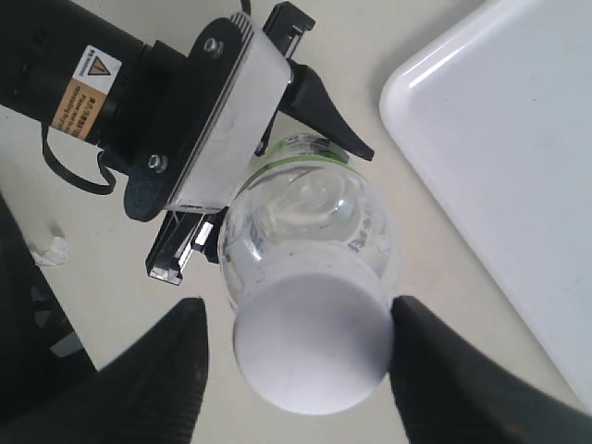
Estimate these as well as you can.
Prompt: Of the surface at (407, 387) and the surface at (535, 261), which has the smaller depth?
Response: the surface at (407, 387)

Prompt: Quick check: how far is the surface at (331, 14) from the surface at (259, 201)? Round it.
Response: 22 centimetres

Prompt: distance from camera to the surface at (509, 318)? Round it.
Response: 30 centimetres

Prompt: How big is the depth gap between the surface at (331, 14) and the surface at (174, 158)? Round it.
Response: 18 centimetres

Prompt: Which has the larger distance to the camera, the surface at (259, 201) or the surface at (181, 395)?
Response: the surface at (259, 201)

